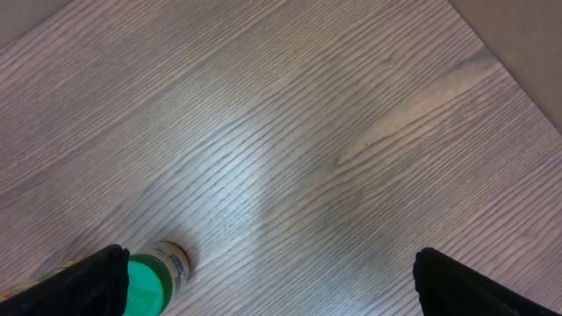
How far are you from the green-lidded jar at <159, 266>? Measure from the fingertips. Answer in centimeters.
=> 22.4
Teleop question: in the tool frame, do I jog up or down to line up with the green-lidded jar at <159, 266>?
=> down
